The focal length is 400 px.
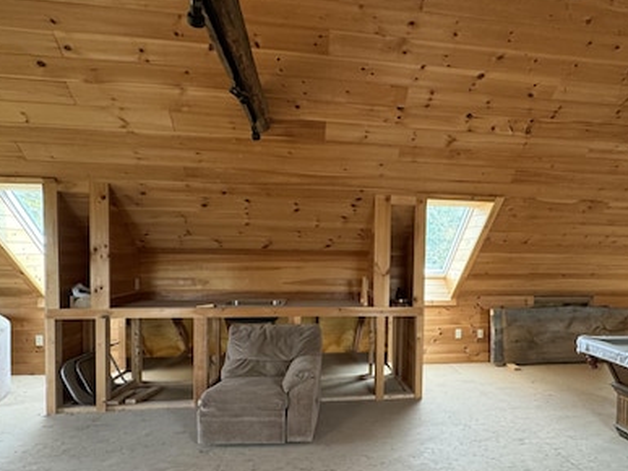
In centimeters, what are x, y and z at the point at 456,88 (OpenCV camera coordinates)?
(103, -102, 279)

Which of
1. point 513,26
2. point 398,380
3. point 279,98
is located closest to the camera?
point 513,26

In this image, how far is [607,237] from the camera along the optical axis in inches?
159

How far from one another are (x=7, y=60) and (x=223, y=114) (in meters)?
1.23

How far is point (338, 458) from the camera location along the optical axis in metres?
2.55

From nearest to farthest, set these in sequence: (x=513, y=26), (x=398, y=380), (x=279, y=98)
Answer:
(x=513, y=26) → (x=279, y=98) → (x=398, y=380)

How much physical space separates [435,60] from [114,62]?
202 cm

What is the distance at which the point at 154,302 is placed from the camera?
428cm

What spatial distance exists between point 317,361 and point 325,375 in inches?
54.9

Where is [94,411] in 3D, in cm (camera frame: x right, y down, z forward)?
(-185, 157, 371)

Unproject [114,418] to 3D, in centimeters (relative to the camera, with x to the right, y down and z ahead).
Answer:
(-163, 156, 354)

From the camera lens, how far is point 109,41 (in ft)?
8.96

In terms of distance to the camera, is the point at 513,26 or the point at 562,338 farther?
the point at 562,338

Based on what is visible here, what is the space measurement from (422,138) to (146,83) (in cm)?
197

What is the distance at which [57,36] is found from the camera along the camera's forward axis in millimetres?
2729

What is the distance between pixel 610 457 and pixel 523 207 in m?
2.32

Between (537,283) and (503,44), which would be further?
(537,283)

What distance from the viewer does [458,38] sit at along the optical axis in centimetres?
252

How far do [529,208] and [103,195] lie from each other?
155 inches

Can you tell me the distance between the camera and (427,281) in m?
5.03

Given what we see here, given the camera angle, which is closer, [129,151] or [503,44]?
[503,44]

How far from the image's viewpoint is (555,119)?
294 cm

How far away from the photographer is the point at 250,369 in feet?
11.0
